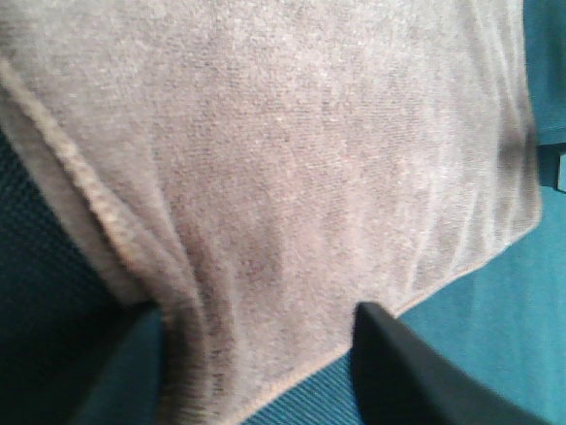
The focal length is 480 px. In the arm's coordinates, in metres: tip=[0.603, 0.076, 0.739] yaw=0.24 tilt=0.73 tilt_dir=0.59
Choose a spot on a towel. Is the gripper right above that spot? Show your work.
Towel: pixel (263, 165)
Spot straight below the gripper: (219, 321)
Error right in the picture ~ 0.017 m
Error up in the picture ~ 0.042 m
Picture right, in the arm's axes = (cos(yaw), sin(yaw)) = (cos(0.24), sin(0.24)) = (0.971, 0.238)
Picture up, in the arm's axes = (-sin(yaw), cos(yaw)) = (-0.238, 0.971)
Move = error right * picture right + error up * picture up = 0.017 * (0.971, 0.238) + 0.042 * (-0.238, 0.971) = (0.007, 0.045) m
Goal = tip + move = (0.603, 0.076) + (0.007, 0.045) = (0.610, 0.121) m
Distance to move = sqrt(0.007**2 + 0.045**2) = 0.046 m
Lined up (within 0.02 m)? 0.046 >= 0.02, so no
